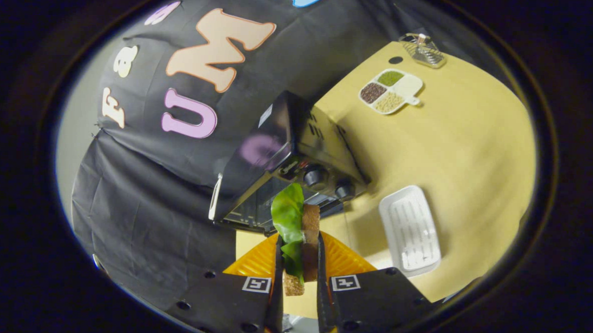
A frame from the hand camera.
[INFO] range to the black toaster oven: 21 centimeters
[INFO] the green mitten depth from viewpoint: not in view
[INFO] the spot at (219, 269) z distance from camera: 75 centimeters
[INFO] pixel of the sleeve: no sleeve in this image
[INFO] pixel of the white ridged tray: (410, 230)
